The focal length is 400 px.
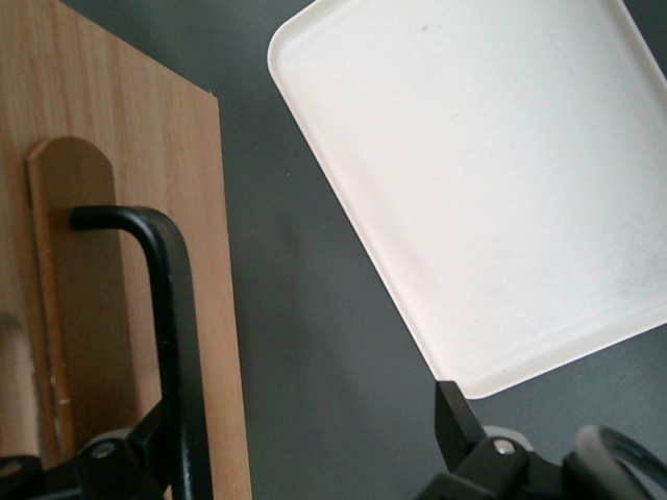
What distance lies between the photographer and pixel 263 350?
41.2 cm

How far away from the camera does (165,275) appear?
0.115 meters

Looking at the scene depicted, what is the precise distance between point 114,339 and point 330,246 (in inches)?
10.22

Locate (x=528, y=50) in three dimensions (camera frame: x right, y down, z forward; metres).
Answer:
(0.160, -0.168, 0.333)

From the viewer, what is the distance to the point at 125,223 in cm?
11.9

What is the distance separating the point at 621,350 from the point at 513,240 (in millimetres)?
132

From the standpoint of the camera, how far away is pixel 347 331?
391 mm

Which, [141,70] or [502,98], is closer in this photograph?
[141,70]

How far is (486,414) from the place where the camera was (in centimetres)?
37.2

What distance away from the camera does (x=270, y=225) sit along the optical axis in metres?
0.396

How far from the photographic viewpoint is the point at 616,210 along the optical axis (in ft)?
1.091

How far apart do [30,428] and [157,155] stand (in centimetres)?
11.4

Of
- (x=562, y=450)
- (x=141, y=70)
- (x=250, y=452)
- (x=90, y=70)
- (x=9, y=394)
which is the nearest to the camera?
(x=9, y=394)

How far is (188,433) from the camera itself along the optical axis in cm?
11.3

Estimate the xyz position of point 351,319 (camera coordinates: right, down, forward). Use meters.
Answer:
(0.013, 0.067, 0.389)

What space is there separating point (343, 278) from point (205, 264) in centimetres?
19.1

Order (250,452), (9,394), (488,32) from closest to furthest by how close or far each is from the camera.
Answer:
1. (9,394)
2. (488,32)
3. (250,452)

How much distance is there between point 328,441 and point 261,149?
0.301m

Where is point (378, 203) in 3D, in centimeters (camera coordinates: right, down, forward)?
(3.7, -4.3, 37.1)

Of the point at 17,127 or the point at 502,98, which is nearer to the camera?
the point at 17,127

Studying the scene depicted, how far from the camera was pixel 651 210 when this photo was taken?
0.327 m

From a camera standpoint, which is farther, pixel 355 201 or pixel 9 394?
pixel 355 201

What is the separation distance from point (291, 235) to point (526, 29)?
0.893 feet
